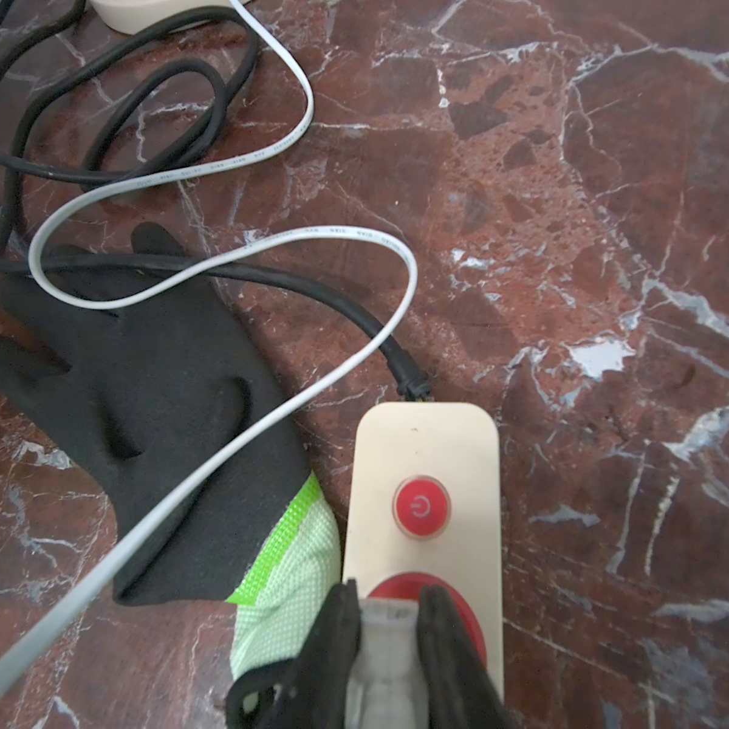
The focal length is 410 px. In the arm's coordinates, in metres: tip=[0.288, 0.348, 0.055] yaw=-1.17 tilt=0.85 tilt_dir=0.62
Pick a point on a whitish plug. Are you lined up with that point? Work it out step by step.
Whitish plug: pixel (384, 657)
Spot straight below the gripper: (387, 601)
Error right in the picture ≈ 0.004 m
Error up in the picture ≈ -0.006 m
Picture right, in the arm's axes = (cos(yaw), sin(yaw)) = (cos(-1.17), sin(-1.17)) = (0.390, -0.921)
Picture up, in the arm's axes = (-sin(yaw), cos(yaw)) = (0.921, 0.390)
Move = error right * picture right + error up * picture up = 0.004 * (0.390, -0.921) + (-0.006) * (0.921, 0.390) = (-0.004, -0.006) m
Target = tip + move = (0.288, 0.348) + (-0.004, -0.006) = (0.284, 0.342) m
Length of the move = sqrt((-0.004)^2 + (-0.006)^2) = 0.007 m
Lined up (within 0.02 m)? 0.007 < 0.02, so yes
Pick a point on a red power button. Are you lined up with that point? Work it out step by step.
Red power button: pixel (421, 507)
Spot straight below the gripper: (387, 601)
Error right in the picture ≈ 0.005 m
Error up in the picture ≈ 0.021 m
Picture right, in the arm's axes = (cos(yaw), sin(yaw)) = (cos(-1.17), sin(-1.17)) = (0.390, -0.921)
Picture up, in the arm's axes = (-sin(yaw), cos(yaw)) = (0.921, 0.390)
Move = error right * picture right + error up * picture up = 0.005 * (0.390, -0.921) + 0.021 * (0.921, 0.390) = (0.021, 0.004) m
Target = tip + move = (0.288, 0.348) + (0.021, 0.004) = (0.309, 0.352) m
Length of the move = sqrt(0.021^2 + 0.004^2) = 0.021 m
Lined up (within 0.02 m)? 0.021 >= 0.02, so no
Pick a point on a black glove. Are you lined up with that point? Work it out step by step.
Black glove: pixel (144, 378)
Spot straight below the gripper: (387, 601)
Error right in the picture ≈ -0.122 m
Error up in the picture ≈ 0.073 m
Picture right, in the arm's axes = (cos(yaw), sin(yaw)) = (cos(-1.17), sin(-1.17)) = (0.390, -0.921)
Picture up, in the arm's axes = (-sin(yaw), cos(yaw)) = (0.921, 0.390)
Move = error right * picture right + error up * picture up = -0.122 * (0.390, -0.921) + 0.073 * (0.921, 0.390) = (0.020, 0.141) m
Target = tip + move = (0.288, 0.348) + (0.020, 0.141) = (0.308, 0.489) m
Length of the move = sqrt(0.020^2 + 0.141^2) = 0.142 m
Lined up (within 0.02 m)? 0.142 >= 0.02, so no
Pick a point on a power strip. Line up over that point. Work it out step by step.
Power strip: pixel (424, 442)
Spot straight below the gripper: (387, 601)
Error right in the picture ≈ 0.006 m
Error up in the picture ≈ 0.040 m
Picture right, in the arm's axes = (cos(yaw), sin(yaw)) = (cos(-1.17), sin(-1.17)) = (0.390, -0.921)
Picture up, in the arm's axes = (-sin(yaw), cos(yaw)) = (0.921, 0.390)
Move = error right * picture right + error up * picture up = 0.006 * (0.390, -0.921) + 0.040 * (0.921, 0.390) = (0.039, 0.010) m
Target = tip + move = (0.288, 0.348) + (0.039, 0.010) = (0.327, 0.358) m
Length of the move = sqrt(0.039^2 + 0.010^2) = 0.040 m
Lined up before moving (within 0.02 m)? 0.040 >= 0.02, so no
